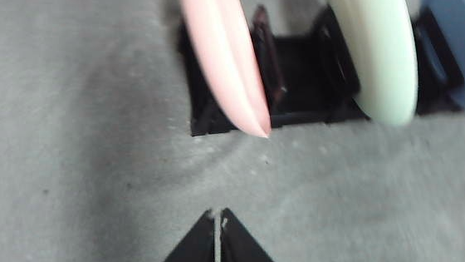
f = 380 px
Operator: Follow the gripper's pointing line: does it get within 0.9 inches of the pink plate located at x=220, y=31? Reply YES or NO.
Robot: NO
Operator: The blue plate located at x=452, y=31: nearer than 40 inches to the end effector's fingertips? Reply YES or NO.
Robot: YES
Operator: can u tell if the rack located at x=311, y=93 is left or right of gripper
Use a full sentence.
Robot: With respect to the fingers, the rack located at x=311, y=93 is located on the right.
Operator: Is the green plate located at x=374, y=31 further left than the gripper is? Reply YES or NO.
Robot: NO
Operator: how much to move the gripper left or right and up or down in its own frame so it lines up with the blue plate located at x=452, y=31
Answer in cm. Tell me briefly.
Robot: Move the gripper 25.5 centimetres right and 2.8 centimetres up.
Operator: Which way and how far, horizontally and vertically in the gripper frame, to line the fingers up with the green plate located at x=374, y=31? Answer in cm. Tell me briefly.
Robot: Move 12.4 centimetres right and 4.0 centimetres up.
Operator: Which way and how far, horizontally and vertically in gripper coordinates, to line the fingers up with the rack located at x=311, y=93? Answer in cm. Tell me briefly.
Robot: You'd move 10.9 centimetres right and 4.3 centimetres down.
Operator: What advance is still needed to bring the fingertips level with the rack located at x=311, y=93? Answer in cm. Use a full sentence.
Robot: Moving straight along its axis, the tool tip reaches the level of the rack located at x=311, y=93 after 32.6 centimetres.
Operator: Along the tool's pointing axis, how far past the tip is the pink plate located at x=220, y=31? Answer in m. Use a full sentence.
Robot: For the fingertips to be even with the pink plate located at x=220, y=31, the arm must advance 0.162 metres.
